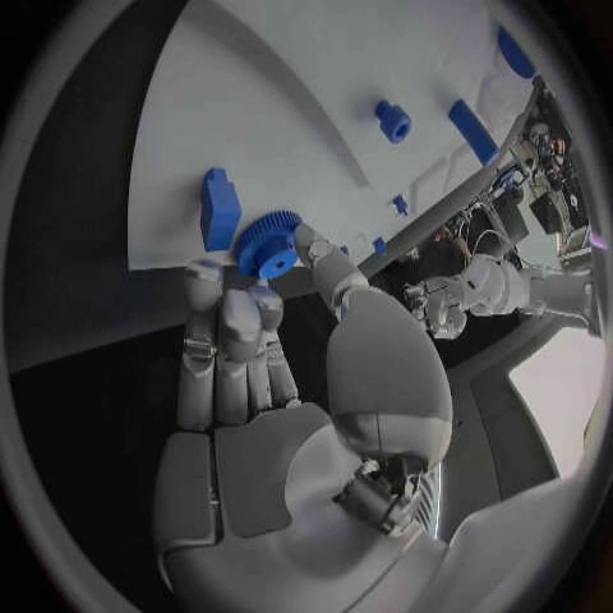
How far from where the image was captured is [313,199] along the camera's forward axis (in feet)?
0.41

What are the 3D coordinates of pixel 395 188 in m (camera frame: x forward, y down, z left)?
(0.157, -0.105, -0.104)

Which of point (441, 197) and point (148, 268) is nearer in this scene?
point (148, 268)

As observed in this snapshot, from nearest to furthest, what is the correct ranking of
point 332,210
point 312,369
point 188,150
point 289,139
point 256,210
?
point 188,150 → point 289,139 → point 256,210 → point 332,210 → point 312,369

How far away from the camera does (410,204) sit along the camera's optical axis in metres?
0.21

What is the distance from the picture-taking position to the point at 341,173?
0.359 feet

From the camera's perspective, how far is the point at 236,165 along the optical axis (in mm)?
72

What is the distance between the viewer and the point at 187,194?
70 millimetres

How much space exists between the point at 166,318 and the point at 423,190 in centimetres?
34.5

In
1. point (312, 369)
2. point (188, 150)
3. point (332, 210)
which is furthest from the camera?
point (312, 369)

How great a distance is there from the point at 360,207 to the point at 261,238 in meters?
0.12

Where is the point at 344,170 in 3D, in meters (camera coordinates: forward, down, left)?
(0.108, -0.079, -0.031)

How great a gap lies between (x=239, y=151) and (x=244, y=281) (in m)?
0.14

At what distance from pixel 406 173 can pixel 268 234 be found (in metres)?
0.15

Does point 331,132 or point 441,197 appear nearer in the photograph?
point 331,132

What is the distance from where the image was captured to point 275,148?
74mm

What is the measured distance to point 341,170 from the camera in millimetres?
107

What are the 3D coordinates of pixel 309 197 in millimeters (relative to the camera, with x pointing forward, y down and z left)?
(119, -66, -6)

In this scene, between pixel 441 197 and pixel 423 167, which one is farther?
pixel 441 197

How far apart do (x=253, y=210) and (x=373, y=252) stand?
0.33 meters

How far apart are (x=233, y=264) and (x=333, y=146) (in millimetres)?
121

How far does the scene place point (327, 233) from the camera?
0.18 m

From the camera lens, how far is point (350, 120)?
6.3cm
